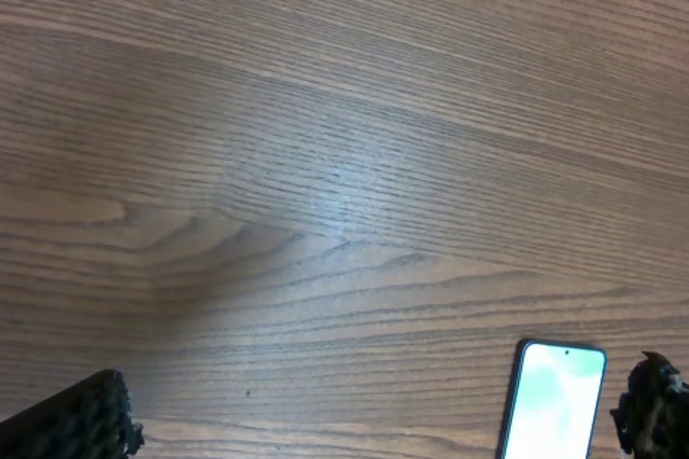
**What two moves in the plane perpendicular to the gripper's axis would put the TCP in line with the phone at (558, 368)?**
14 cm to the right / 18 cm down

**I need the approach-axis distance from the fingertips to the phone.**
20 cm

